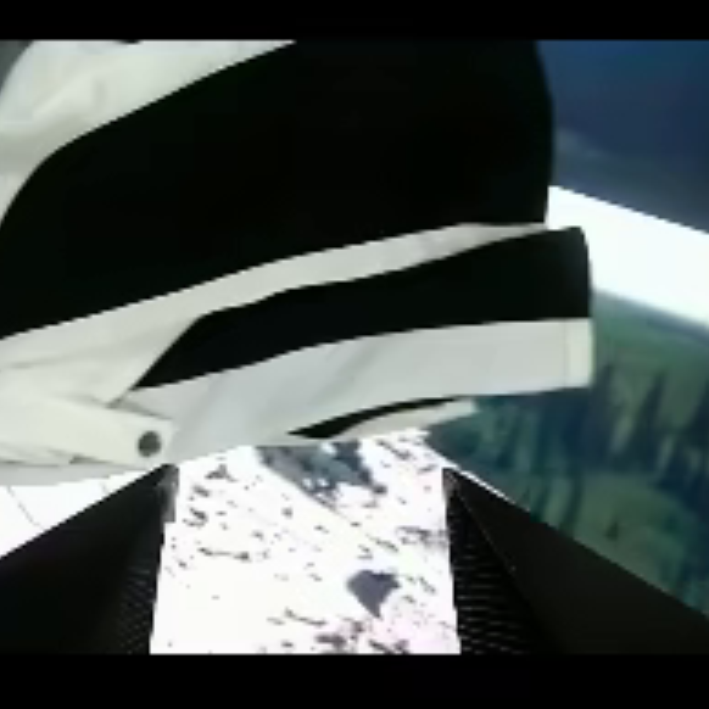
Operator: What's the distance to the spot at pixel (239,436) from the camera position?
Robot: 46.7 cm
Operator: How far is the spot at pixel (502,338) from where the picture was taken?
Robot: 46.3 cm
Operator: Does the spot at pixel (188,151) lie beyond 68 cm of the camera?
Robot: No
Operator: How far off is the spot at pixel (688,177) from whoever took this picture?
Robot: 50.6 cm
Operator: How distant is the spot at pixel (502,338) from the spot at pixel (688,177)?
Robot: 15.3 cm
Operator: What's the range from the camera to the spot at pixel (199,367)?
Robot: 46.8 cm
